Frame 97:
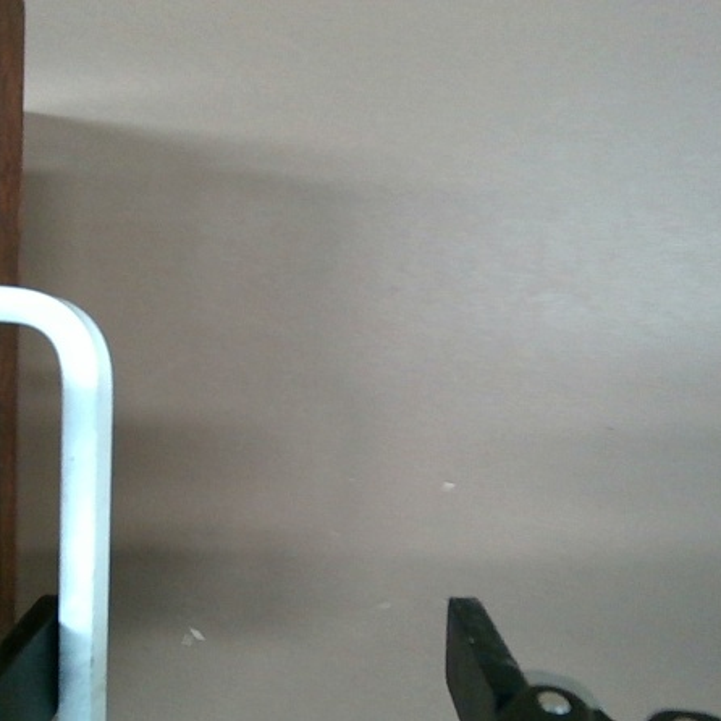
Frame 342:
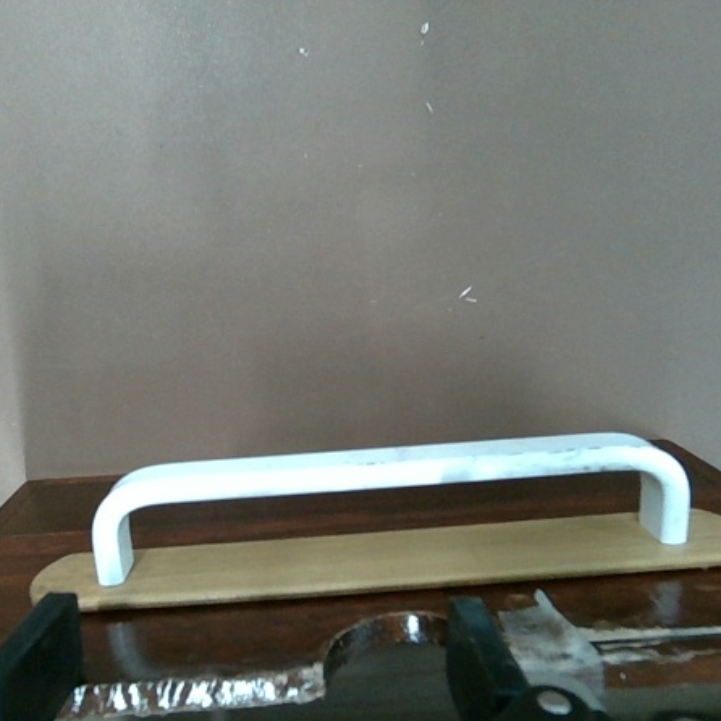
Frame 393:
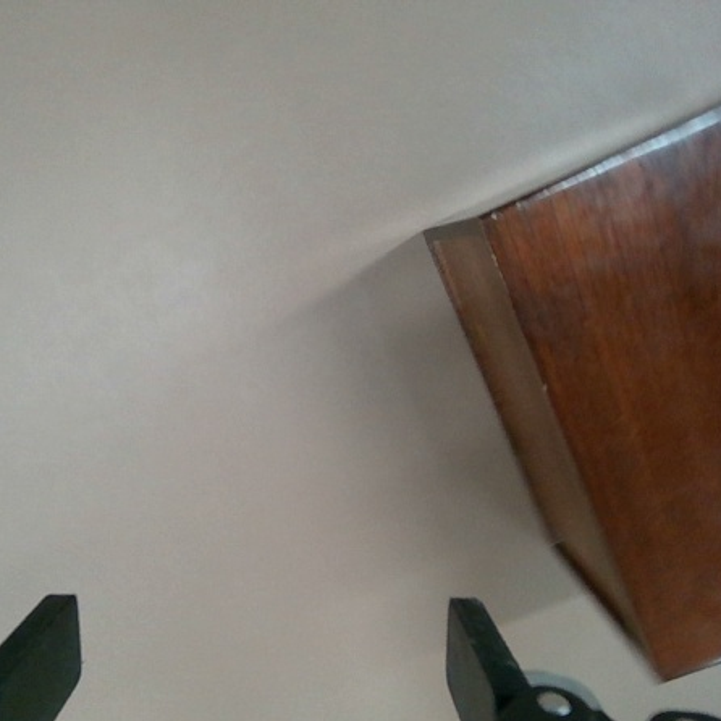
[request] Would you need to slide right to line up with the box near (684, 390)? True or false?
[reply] true
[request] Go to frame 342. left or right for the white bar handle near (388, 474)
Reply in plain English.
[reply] To center on the white bar handle near (388, 474), the arm must translate right.
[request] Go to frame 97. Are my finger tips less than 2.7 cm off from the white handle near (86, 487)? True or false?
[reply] false
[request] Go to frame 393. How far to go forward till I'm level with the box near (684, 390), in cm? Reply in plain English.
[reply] Moving straight along its axis, the tool tip reaches the level of the box near (684, 390) after 22.9 cm.
